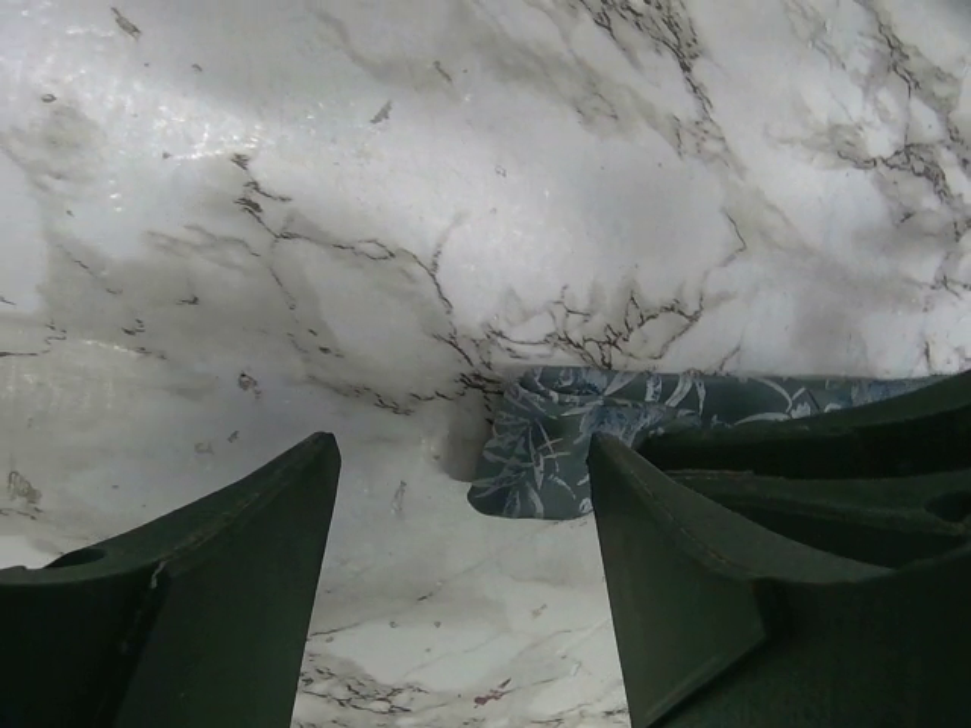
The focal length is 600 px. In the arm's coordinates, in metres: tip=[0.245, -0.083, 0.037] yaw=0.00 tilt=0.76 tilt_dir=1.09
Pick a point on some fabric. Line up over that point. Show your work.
Fabric: at (531, 473)
Spot straight below the gripper: (430, 418)
Offset right in the picture ≈ 0.021 m
Offset up in the picture ≈ -0.013 m
Picture right, in the arm's axes = (cos(yaw), sin(yaw)) = (cos(0.00), sin(0.00)) = (1.000, 0.000)
Picture up, in the arm's axes = (-sin(yaw), cos(yaw)) = (0.000, 1.000)
Move = offset right × picture right + offset up × picture up = 0.021 × (1.000, 0.000) + (-0.013) × (0.000, 1.000) = (0.021, -0.013) m
Target = tip + move = (0.245, -0.083) + (0.021, -0.013) = (0.266, -0.096) m
Length of the move = √(0.021² + (-0.013)²) = 0.025 m
Already lined up (within 0.02 m)? 0.025 ≥ 0.02, so no
